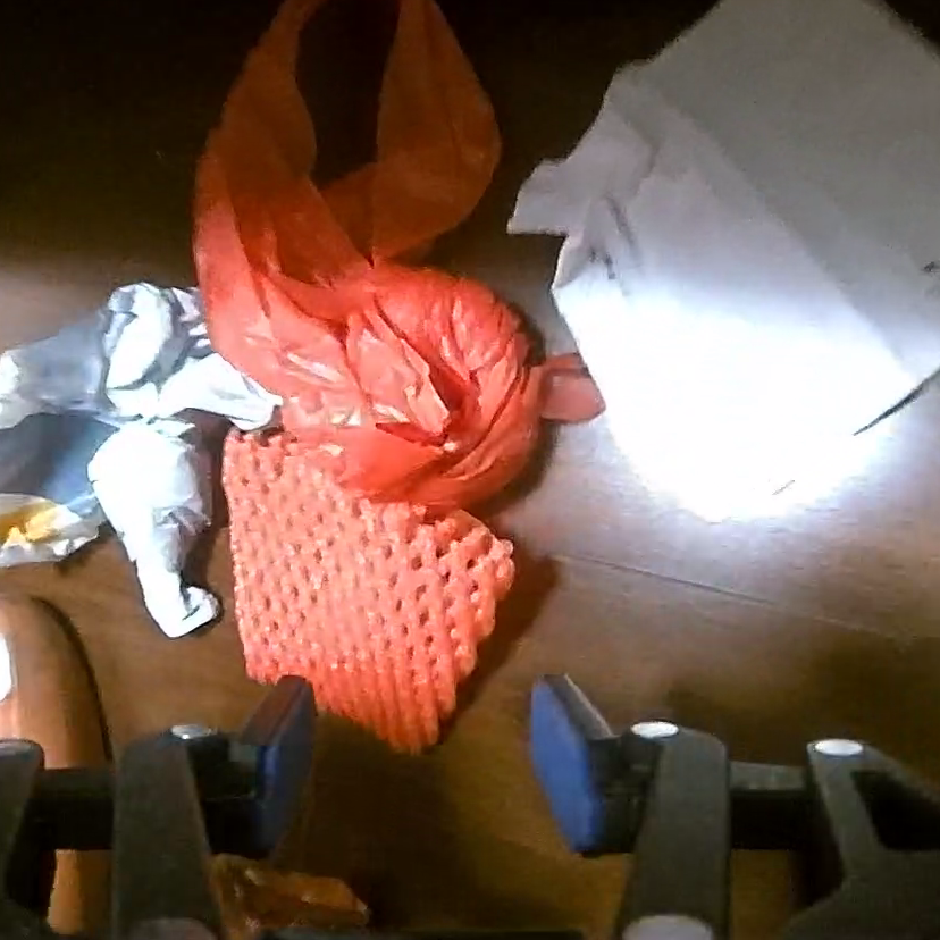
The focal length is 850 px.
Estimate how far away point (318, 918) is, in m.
0.260
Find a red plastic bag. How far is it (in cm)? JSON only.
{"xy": [399, 369], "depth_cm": 21.4}
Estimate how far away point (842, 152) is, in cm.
20.3
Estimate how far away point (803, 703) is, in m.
0.218
